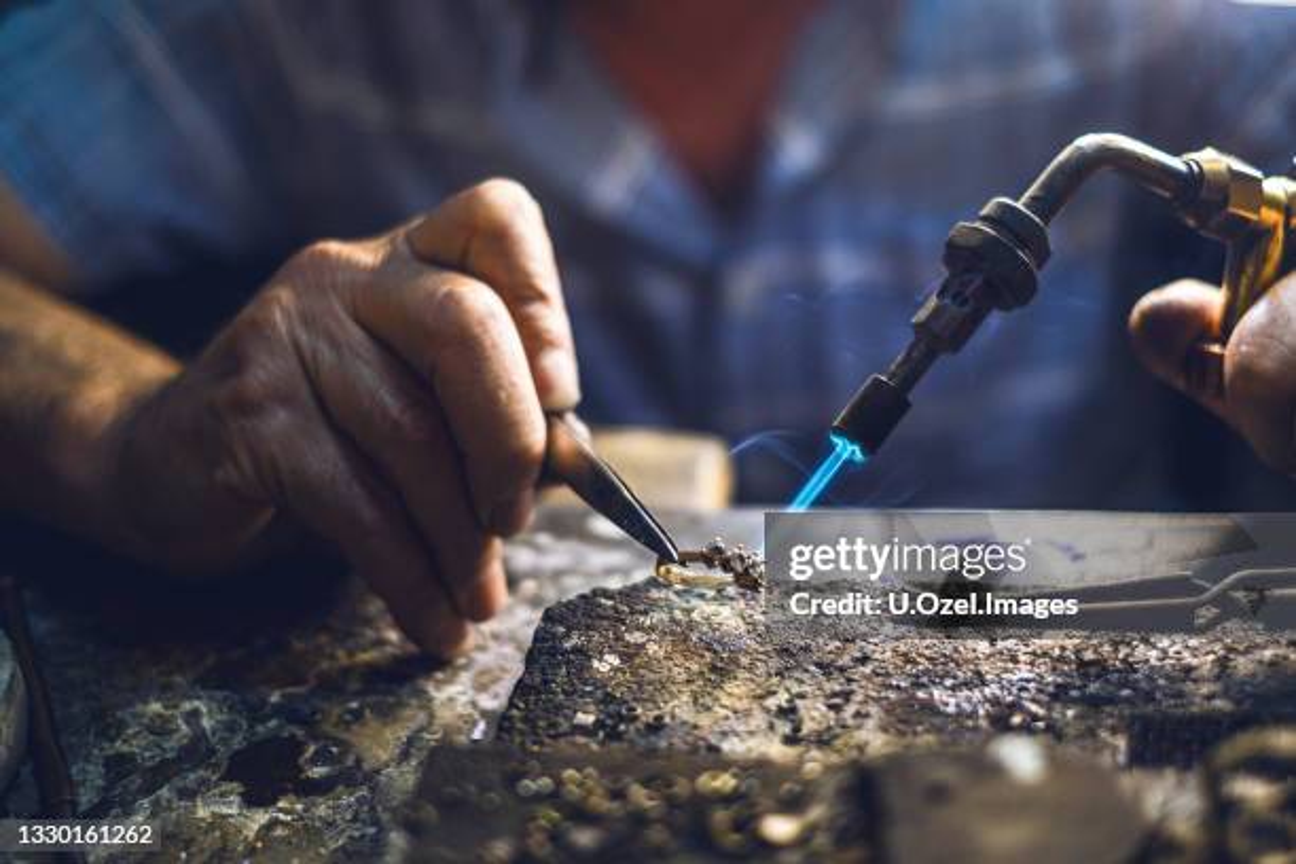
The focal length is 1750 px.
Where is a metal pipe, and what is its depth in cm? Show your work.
Location: (1104, 159)
Opposite edges: (1026, 191), (1195, 168)
Apparent size = √((1195 - 1026)² + (191 - 168)²) = 171 px
Real size ≈ 3.7 cm
Depth = focal length × real size / apparent size = 1750 × 3.7 / 171 = 37.9 cm
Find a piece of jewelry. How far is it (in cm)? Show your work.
Location: (714, 568)
Opposite edges: (653, 570), (763, 566)
Apparent size = √((763 - 653)² + (570 - 566)²) = 110 px
Real size ≈ 2.7 cm
Depth = focal length × real size / apparent size = 1750 × 2.7 / 110 = 43.0 cm
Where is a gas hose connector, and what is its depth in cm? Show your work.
Location: (1000, 250)
Opposite edges: (973, 221), (1034, 295)
Apparent size = √((1034 - 973)² + (295 - 221)²) = 96 px
Real size ≈ 2.0 cm
Depth = focal length × real size / apparent size = 1750 × 2.0 / 96 = 36.5 cm
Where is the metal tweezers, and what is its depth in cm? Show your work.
Location: (602, 488)
Opposite edges: (549, 416), (676, 562)
Apparent size = √((676 - 549)² + (562 - 416)²) = 194 px
Real size ≈ 4.8 cm
Depth = focal length × real size / apparent size = 1750 × 4.8 / 194 = 43.3 cm
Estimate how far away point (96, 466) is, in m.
0.50
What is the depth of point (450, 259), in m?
0.47
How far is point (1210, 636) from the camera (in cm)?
39.2
